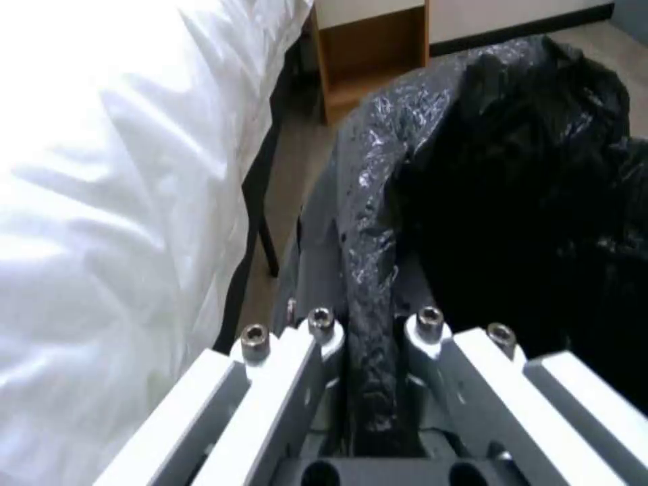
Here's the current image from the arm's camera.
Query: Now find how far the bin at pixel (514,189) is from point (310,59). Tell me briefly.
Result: Straight-line distance, point (310,59) to the bin at pixel (514,189): 156.7 cm.
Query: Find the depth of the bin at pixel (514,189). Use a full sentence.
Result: The bin at pixel (514,189) is at a depth of 16.8 cm.
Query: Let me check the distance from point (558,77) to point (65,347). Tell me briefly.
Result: Point (558,77) and point (65,347) sit about 27.9 cm from each other.
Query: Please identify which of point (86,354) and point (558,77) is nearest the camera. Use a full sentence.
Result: In this photo, of point (86,354) and point (558,77), the one closer to the camera is point (558,77).
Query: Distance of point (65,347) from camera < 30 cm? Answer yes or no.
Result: Yes.
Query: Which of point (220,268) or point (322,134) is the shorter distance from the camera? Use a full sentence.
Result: Of point (220,268) and point (322,134), the camera is closer to point (220,268).
